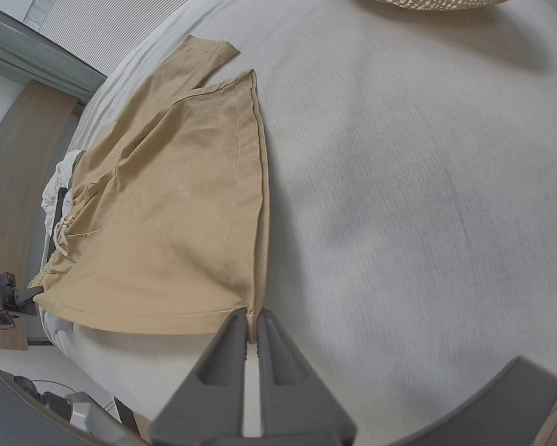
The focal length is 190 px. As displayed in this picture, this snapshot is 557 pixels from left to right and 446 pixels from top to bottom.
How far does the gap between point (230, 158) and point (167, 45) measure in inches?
19.82

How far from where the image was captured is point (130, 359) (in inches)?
6.70

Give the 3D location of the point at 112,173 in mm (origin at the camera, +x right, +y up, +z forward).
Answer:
(-252, 74, 224)

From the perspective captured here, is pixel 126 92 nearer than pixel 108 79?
Yes

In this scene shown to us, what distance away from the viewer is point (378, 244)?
10.6 cm

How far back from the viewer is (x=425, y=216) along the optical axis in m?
0.097

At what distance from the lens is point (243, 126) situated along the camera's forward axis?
14.8cm

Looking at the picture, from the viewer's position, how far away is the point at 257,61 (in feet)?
0.577

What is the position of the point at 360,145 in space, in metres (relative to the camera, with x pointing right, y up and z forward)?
(0.054, 0.049, 0.117)

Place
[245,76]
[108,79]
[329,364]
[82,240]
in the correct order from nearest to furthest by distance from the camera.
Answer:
[329,364], [245,76], [82,240], [108,79]

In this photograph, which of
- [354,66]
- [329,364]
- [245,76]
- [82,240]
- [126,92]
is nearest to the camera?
[329,364]

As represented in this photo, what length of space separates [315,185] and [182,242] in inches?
4.20

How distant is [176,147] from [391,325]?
0.239 m

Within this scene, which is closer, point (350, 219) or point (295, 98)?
point (350, 219)

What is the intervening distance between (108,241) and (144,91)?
0.848ft

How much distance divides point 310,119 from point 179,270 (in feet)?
0.506

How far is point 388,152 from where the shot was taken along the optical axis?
0.110m

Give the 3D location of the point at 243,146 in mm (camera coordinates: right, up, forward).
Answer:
(-26, 60, 142)

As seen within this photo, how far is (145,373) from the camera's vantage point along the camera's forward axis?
0.513 feet

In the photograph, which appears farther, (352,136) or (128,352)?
(128,352)

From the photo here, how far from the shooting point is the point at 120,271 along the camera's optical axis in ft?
0.560

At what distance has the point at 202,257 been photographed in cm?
12.5

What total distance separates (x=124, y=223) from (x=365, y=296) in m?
0.261
